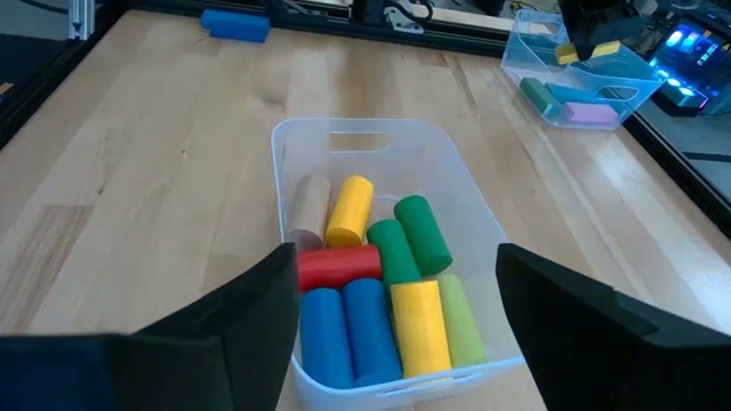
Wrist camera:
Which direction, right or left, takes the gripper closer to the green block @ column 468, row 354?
right
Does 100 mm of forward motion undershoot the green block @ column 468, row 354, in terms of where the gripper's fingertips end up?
no
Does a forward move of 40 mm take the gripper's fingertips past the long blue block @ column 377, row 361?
no
